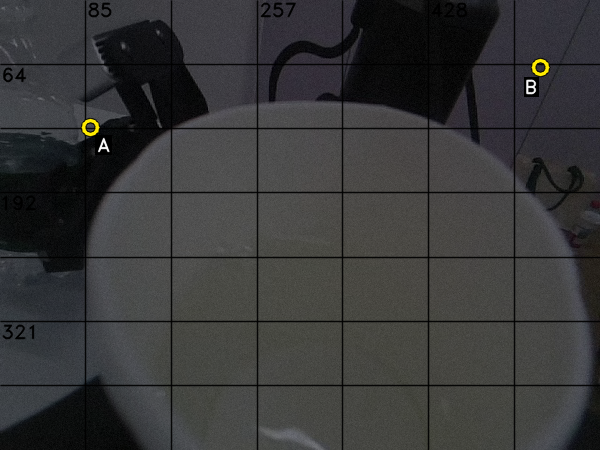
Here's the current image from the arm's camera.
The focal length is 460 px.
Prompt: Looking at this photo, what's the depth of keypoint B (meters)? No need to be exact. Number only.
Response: 1.7

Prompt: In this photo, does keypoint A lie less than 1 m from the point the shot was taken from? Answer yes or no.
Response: yes

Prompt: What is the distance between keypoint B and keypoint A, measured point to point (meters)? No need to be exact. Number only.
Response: 1.7

